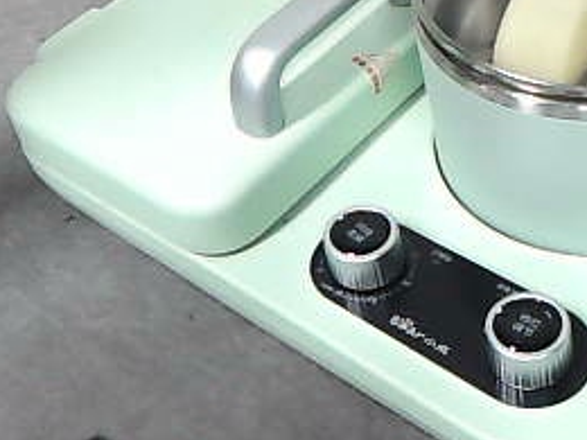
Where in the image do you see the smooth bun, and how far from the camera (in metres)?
(554, 23), 0.419 metres

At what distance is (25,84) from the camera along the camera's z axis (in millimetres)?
522

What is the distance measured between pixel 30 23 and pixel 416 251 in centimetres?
39.3

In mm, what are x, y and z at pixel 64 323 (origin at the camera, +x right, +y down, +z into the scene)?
(-116, 53, 528)

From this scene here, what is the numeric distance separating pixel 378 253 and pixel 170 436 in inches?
5.25

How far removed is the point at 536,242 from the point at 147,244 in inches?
7.30

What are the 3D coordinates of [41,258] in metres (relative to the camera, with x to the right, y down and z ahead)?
(-0.135, 0.021, 0.563)

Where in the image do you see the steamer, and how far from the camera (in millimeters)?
[579, 165], 380 millimeters

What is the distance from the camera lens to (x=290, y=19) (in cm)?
45.6

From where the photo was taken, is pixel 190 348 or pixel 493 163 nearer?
pixel 493 163

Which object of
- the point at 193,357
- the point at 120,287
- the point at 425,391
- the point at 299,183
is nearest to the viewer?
the point at 425,391

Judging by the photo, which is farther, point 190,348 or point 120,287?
point 120,287

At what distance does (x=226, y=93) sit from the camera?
48.6 cm

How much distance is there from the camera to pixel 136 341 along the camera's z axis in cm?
51.0

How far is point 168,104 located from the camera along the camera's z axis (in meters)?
0.488

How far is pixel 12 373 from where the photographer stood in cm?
51.3

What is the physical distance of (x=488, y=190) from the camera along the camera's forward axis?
423 mm

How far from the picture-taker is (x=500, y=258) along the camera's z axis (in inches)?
16.95

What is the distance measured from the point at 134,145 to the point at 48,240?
0.403 feet
